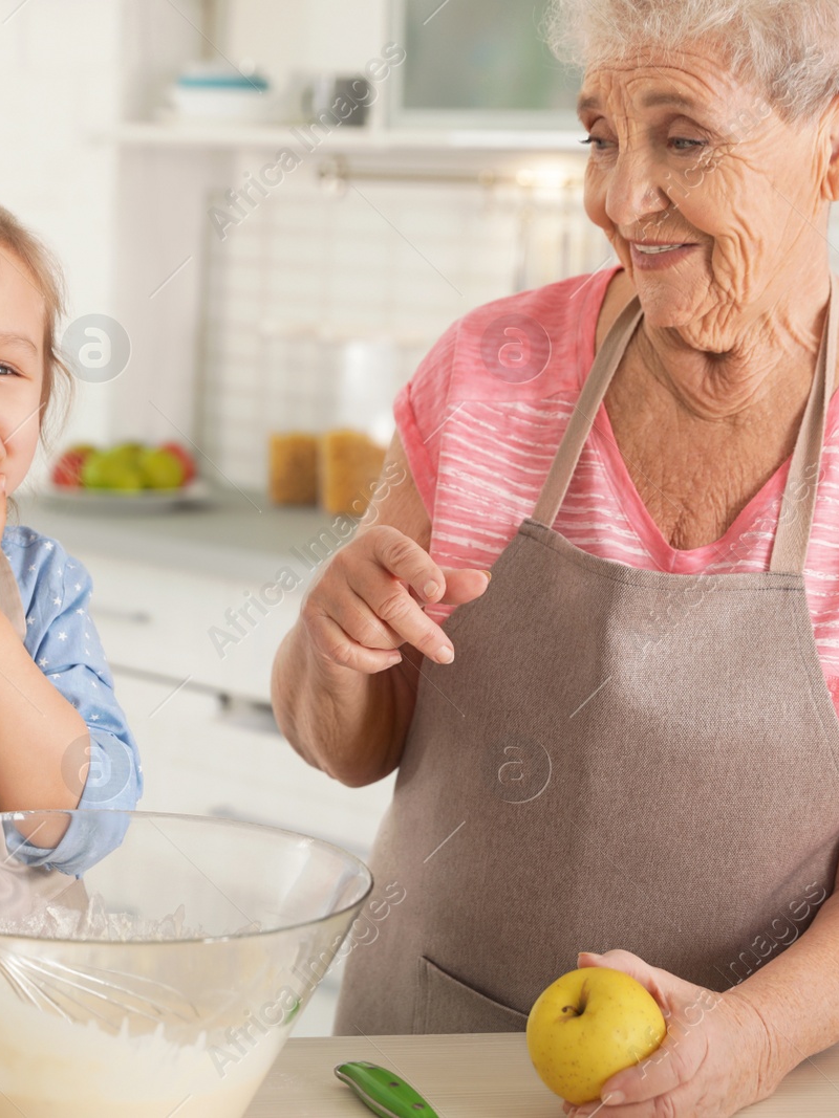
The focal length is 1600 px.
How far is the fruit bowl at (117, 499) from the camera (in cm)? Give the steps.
Endpoints: (47, 502), (211, 496)
Real span ≈ 29.6 cm
Span in the image = √((211 - 47)² + (502 - 496)²) = 164 px
Distance from the camera = focal length × real span / span in the image = 1600 × 29.6 / 164 = 288.8 cm
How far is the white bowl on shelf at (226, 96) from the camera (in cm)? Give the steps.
Endpoints: (169, 91), (271, 94)
Real span ≈ 19.2 cm
Span in the image = √((271 - 169)² + (94 - 91)²) = 102 px
Distance from the camera = focal length × real span / span in the image = 1600 × 19.2 / 102 = 301.2 cm
